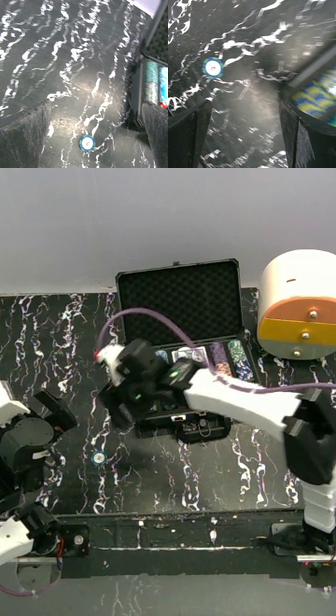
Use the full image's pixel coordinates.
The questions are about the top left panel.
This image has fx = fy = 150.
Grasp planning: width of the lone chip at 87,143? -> 0.041 m
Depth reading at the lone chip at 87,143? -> 0.360 m
